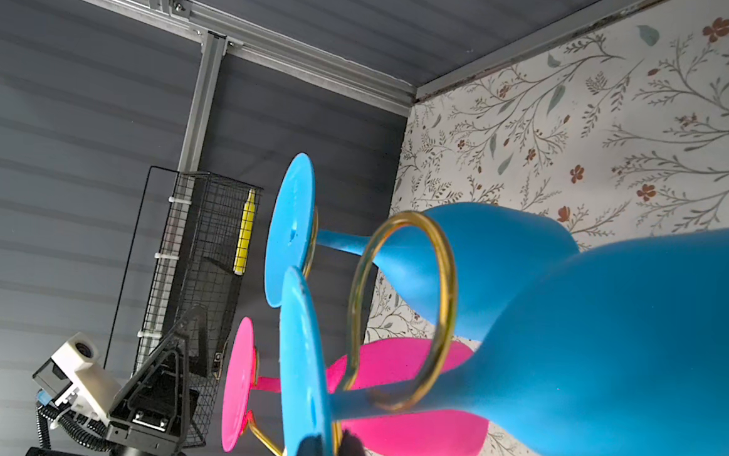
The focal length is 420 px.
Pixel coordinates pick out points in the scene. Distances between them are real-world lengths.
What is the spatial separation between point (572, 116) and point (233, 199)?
52.1 cm

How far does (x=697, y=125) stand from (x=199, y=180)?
0.64 meters

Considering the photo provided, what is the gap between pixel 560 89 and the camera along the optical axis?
47.9cm

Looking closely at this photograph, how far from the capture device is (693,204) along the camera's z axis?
0.34m

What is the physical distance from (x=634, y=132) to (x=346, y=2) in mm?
388

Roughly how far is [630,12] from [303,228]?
0.42 meters

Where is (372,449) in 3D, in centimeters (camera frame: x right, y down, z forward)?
(0.4, 14.4, 29.8)

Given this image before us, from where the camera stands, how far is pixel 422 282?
23.6 cm

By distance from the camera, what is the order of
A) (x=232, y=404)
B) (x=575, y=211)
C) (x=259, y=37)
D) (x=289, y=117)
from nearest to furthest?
(x=232, y=404) < (x=575, y=211) < (x=259, y=37) < (x=289, y=117)

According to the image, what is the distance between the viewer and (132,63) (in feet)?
2.19

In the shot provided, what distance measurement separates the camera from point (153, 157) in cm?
68.7

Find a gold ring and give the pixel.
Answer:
(403, 310)

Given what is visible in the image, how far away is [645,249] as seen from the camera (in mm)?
127

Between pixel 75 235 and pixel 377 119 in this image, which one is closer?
pixel 75 235

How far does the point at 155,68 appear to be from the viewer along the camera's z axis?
0.68 metres

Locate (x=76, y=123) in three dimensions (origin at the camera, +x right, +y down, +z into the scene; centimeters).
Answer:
(-46.2, -15.5, 63.9)

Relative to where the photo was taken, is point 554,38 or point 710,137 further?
point 554,38

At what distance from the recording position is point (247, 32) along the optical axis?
0.70m
